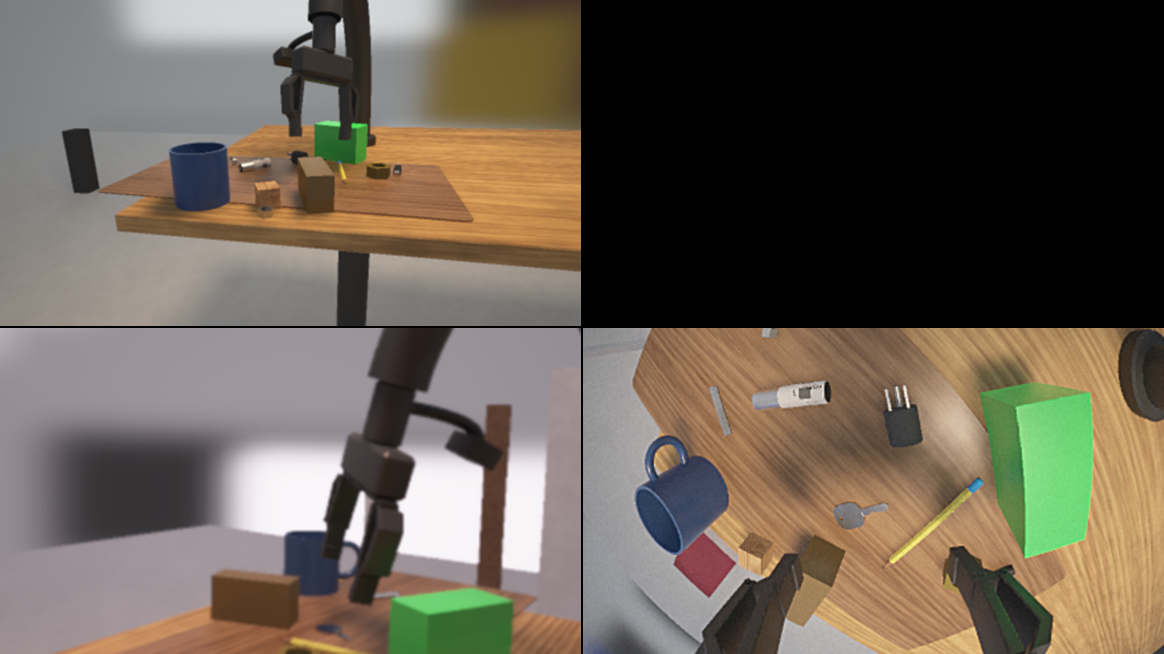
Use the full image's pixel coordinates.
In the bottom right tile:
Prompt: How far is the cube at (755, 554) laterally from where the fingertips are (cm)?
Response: Left 12.9 cm

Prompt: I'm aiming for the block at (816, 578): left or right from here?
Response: Left

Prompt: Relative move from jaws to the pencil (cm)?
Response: Right 5.6 cm / up 1.0 cm / forward 5.4 cm

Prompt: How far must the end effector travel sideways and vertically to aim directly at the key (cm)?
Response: Left 1.6 cm / up 1.1 cm

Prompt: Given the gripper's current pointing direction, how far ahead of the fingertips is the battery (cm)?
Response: Roughly 4.2 cm

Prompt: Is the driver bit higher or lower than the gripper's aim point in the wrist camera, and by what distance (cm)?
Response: Up 11.4 cm

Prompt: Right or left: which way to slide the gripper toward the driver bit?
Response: Left

